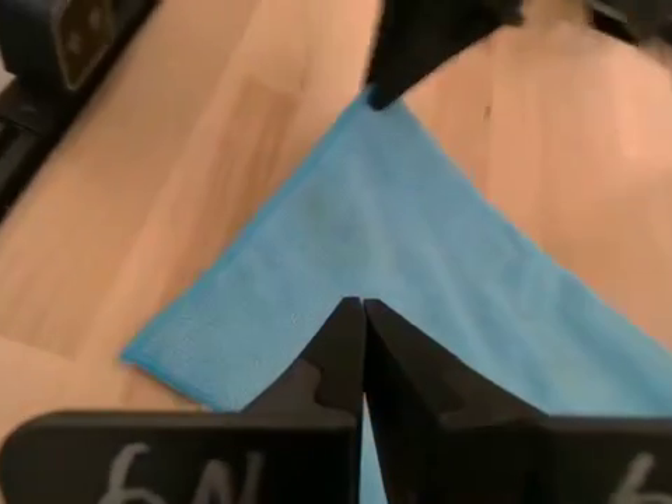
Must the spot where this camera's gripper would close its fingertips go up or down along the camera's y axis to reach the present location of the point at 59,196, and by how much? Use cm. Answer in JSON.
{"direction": "up", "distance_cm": 4.4}

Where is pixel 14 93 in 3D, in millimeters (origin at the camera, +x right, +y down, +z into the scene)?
(-149, -73, 202)

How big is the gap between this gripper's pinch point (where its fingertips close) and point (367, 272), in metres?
0.144

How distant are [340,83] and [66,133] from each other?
0.563 ft

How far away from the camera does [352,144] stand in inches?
11.25

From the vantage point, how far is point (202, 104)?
0.252 metres

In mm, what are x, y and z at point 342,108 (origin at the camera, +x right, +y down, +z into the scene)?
(4, -93, 296)

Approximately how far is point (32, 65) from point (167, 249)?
0.101 m

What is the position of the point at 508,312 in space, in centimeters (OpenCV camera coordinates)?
(10.7, 3.8, 28.6)

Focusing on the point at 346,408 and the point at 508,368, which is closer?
the point at 346,408

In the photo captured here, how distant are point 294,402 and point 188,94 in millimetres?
231

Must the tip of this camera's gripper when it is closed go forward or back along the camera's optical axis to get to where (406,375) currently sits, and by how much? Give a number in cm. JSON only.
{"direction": "back", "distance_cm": 3.9}

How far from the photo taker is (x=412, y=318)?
253 mm

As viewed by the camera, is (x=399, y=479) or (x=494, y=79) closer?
(x=399, y=479)

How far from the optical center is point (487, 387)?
6.8cm

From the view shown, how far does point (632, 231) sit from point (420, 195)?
208mm

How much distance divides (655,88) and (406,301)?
17.91 inches

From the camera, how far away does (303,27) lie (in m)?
0.312

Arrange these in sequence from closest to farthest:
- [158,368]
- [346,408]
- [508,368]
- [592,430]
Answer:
[592,430], [346,408], [158,368], [508,368]

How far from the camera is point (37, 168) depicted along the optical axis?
7.93 inches

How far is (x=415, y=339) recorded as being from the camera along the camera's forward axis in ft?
0.279

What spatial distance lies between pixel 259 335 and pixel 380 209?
0.359 ft

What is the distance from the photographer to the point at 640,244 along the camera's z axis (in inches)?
14.87

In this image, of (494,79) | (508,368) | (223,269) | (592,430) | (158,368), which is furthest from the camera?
(494,79)

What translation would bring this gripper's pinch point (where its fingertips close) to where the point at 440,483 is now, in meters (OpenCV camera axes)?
(0.006, 0.008, -0.057)

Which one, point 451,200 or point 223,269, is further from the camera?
point 451,200

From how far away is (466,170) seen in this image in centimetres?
32.4
